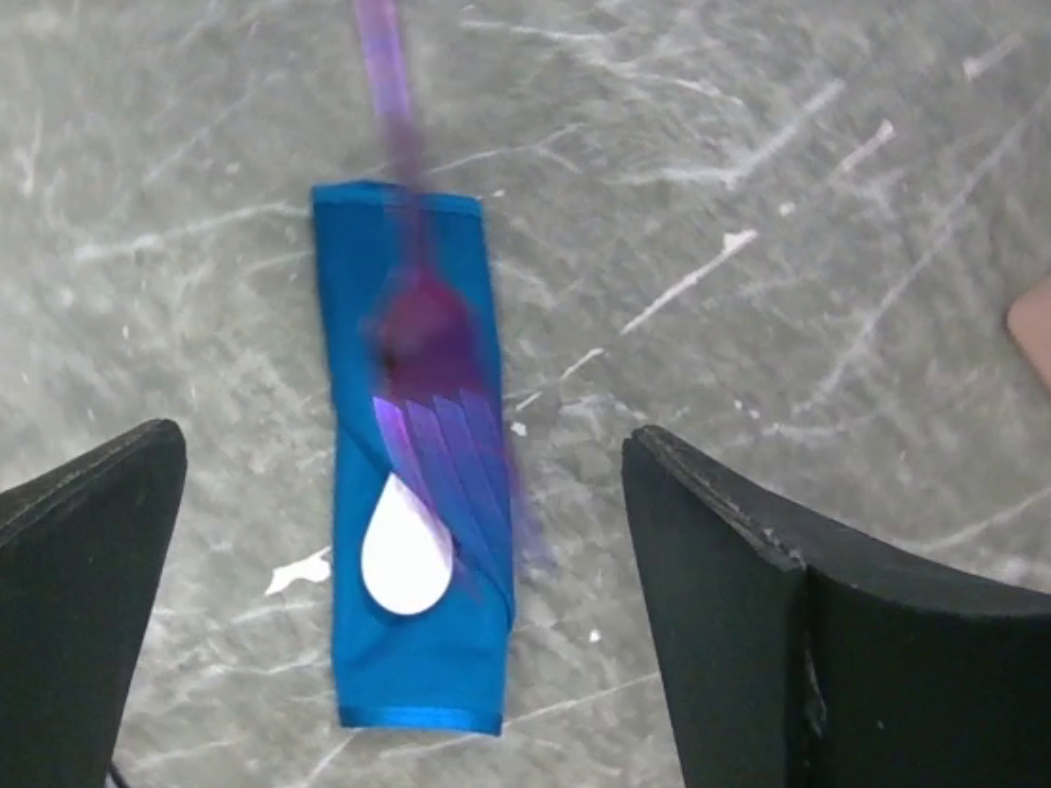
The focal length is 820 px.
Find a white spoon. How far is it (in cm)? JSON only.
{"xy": [407, 548], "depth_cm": 39.3}
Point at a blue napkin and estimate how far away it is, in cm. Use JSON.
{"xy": [418, 664], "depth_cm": 37.8}
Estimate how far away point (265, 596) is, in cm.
40.6
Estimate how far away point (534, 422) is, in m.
0.433
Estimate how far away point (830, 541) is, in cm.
8.7
